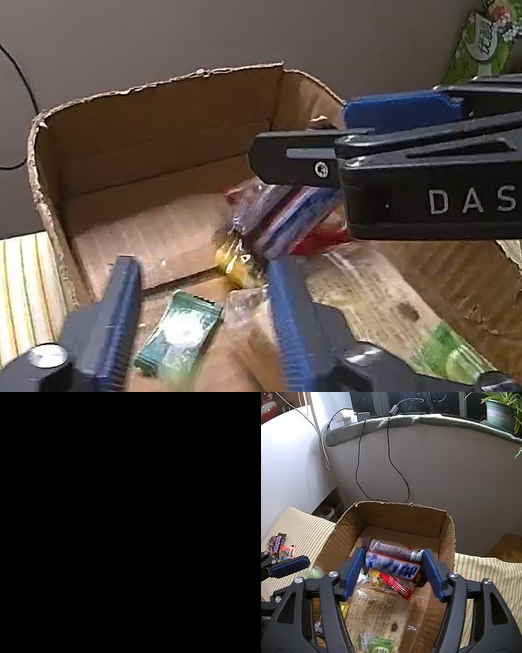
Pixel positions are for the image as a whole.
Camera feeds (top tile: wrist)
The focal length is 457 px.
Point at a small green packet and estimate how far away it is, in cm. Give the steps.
Location: (178, 332)
Edges: (155, 326), (204, 351)
Span in the image = √((204 − 155)² + (351 − 326)²) = 55 px
True span ≈ 2.5 cm
Distance from the camera = focal length × true span ÷ span in the image = 457 × 2.5 ÷ 55 = 20.8 cm
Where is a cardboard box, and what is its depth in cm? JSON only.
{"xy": [140, 133], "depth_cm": 26.8}
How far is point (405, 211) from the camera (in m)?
0.100
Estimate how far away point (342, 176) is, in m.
0.107
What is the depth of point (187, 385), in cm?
18.4
